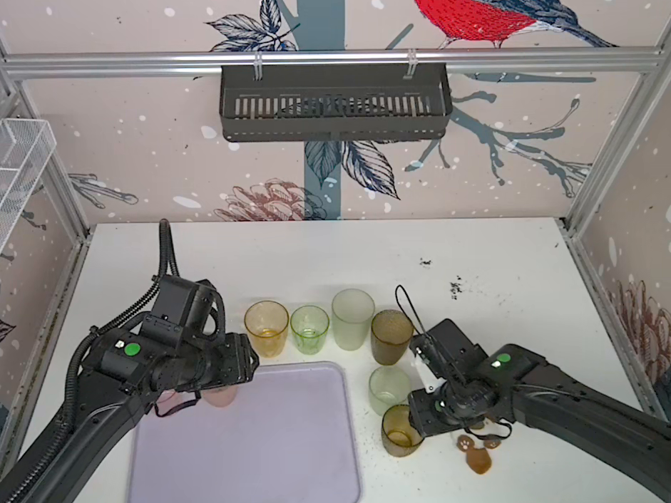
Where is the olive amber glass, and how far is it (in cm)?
(399, 437), 89.8 cm
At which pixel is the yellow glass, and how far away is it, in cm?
(265, 319), 98.0 cm
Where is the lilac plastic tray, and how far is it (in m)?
(287, 443), 0.891 m
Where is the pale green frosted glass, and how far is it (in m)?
(353, 308), 0.949 m
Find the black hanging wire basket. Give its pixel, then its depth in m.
(259, 102), 0.952 m
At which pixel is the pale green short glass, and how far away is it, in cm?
(388, 385), 93.6 cm
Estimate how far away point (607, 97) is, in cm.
101.8
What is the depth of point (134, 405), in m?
0.50
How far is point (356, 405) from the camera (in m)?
0.94
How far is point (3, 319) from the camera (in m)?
0.97
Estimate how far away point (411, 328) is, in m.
0.93
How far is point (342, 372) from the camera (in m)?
0.98
